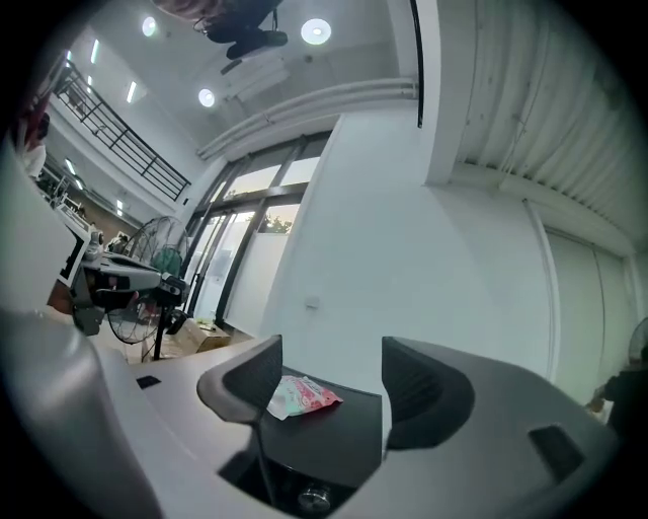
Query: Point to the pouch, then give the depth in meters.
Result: [301, 396], 0.37m
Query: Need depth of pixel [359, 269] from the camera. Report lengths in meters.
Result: I'd say 1.15m.
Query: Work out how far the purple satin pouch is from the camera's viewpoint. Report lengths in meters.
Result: This photo doesn't show any purple satin pouch.
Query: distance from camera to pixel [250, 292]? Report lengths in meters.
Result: The camera is 1.81m from pixel [250, 292].
